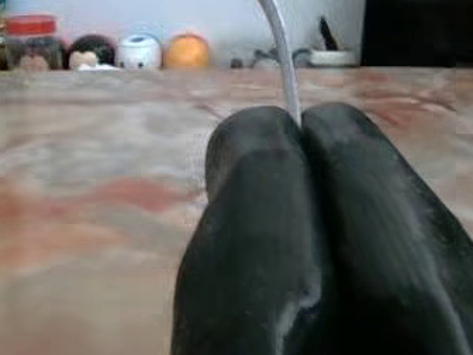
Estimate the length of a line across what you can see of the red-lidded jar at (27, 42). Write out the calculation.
Physical size ≈ 10.0 cm
Opposite edges: (6, 42), (59, 42)
Size in the image = 59 - 6 = 53 px
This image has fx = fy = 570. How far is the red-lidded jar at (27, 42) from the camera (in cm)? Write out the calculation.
Distance from the camera = focal length * physical size / size in the image = 570 * 10.0 / 53 = 107.5 cm
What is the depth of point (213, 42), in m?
1.28
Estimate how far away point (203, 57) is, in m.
1.22
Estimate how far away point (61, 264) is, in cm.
30.5
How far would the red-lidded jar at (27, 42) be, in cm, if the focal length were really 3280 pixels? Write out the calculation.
Distance from the camera = focal length * physical size / size in the image = 3280 * 10.0 / 53 = 618.9 cm
